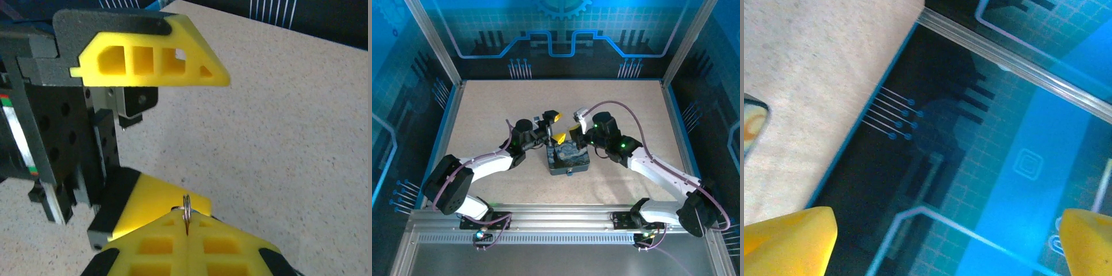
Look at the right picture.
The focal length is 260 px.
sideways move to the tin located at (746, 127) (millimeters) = 129 left
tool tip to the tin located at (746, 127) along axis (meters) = 0.073
